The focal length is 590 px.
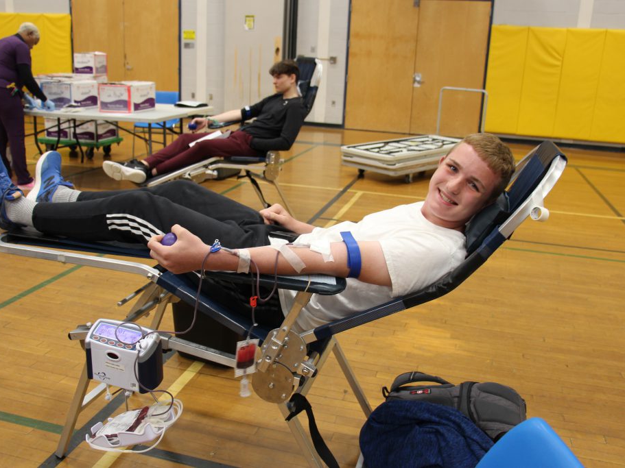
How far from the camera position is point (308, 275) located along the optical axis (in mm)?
1557

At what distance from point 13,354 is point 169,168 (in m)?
2.26

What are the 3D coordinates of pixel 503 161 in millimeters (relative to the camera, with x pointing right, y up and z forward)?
(534, 204, 1676)

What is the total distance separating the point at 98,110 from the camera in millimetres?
5441

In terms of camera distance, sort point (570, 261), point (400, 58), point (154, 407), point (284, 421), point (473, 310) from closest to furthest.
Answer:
point (154, 407) → point (284, 421) → point (473, 310) → point (570, 261) → point (400, 58)

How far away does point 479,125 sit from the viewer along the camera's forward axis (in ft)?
30.9

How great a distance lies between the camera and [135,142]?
7.90m

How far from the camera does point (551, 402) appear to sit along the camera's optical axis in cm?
227

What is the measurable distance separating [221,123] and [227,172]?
3.69 ft

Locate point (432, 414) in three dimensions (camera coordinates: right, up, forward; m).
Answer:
(0.34, -0.51, 1.70)

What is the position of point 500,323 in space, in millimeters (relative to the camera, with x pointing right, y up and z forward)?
(919, -436, 2927)

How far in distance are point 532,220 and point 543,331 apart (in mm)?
2430

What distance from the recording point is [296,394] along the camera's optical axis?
1.68 metres

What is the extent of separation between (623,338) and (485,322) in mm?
629

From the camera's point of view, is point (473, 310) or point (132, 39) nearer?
point (473, 310)

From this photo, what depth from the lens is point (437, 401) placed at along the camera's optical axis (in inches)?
75.3

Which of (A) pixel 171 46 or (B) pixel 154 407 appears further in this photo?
(A) pixel 171 46

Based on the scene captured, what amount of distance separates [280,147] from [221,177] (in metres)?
1.62

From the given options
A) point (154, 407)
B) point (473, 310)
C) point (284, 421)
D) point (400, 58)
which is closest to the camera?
point (154, 407)

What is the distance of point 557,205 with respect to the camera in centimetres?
556

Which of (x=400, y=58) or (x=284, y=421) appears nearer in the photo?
(x=284, y=421)

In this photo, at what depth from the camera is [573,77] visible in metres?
8.88

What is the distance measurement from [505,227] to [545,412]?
1022 millimetres
